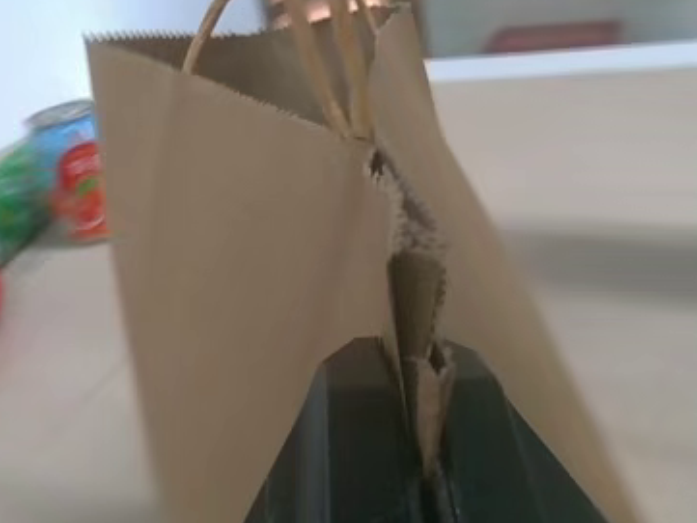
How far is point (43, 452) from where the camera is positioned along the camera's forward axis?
340 mm

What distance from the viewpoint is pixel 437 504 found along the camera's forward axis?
64mm

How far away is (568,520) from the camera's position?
0.063 meters

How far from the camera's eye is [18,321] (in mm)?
463

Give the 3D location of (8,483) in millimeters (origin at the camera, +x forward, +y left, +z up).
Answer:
(324, 149, -97)

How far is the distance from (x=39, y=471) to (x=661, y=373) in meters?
0.271

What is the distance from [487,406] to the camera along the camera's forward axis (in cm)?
7.2

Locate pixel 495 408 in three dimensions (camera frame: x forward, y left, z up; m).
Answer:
(0.072, -0.014, -0.014)

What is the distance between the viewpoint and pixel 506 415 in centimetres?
7.1

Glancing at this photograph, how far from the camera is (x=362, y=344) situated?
0.080 m

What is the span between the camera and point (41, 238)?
0.567 meters

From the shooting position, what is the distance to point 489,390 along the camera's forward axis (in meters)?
0.074

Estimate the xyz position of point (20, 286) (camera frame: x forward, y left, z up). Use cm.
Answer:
(50.5, 22.0, -1.6)
